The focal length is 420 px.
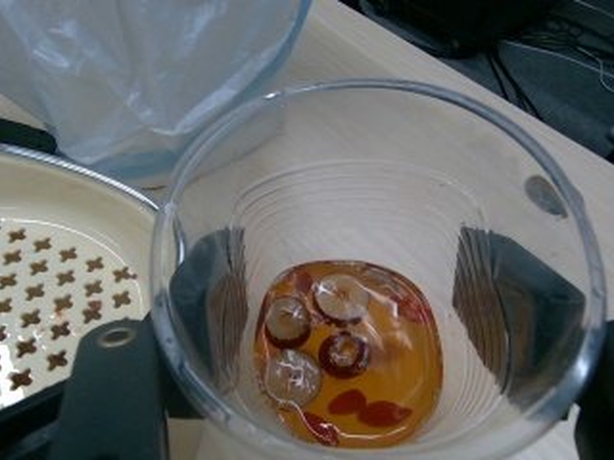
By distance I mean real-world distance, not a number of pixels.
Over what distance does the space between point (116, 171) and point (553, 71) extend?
6.115 ft

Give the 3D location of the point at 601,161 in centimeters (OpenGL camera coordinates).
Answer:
(27.8, 6.4, -38.6)

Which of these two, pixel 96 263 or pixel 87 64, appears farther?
pixel 87 64

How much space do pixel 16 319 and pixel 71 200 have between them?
0.169 feet

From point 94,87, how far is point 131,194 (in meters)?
0.099

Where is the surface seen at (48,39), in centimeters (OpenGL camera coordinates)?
(-13.3, 9.8, -21.5)

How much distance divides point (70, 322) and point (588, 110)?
181.7 cm

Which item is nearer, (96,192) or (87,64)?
(96,192)

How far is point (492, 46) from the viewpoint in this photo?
172.6 cm

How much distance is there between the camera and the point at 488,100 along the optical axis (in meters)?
0.436

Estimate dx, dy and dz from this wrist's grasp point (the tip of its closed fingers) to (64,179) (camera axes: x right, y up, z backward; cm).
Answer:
(-11.0, 2.7, -5.9)

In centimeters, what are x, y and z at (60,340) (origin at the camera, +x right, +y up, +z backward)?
(-8.7, -3.9, -14.9)

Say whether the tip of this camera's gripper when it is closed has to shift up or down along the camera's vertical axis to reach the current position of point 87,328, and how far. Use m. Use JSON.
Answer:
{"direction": "down", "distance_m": 0.029}

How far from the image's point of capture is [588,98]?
1549 mm

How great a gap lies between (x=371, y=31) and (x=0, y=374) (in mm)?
504

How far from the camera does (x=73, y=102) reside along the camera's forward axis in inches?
9.68

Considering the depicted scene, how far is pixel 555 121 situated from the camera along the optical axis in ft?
4.760

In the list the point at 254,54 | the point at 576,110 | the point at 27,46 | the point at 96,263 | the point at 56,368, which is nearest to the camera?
the point at 56,368

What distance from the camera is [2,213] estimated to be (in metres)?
0.179

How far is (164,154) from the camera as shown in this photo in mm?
286

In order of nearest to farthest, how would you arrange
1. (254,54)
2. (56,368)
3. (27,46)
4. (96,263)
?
(56,368) < (96,263) < (27,46) < (254,54)

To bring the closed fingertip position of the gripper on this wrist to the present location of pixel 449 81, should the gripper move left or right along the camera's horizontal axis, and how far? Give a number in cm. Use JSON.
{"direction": "right", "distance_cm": 14.6}

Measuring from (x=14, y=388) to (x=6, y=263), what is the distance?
0.054m

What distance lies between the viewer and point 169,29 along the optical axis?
22.4 cm

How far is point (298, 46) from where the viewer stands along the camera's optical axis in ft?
1.555

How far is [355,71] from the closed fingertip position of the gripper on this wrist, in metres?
0.385

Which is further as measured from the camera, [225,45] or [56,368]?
[225,45]
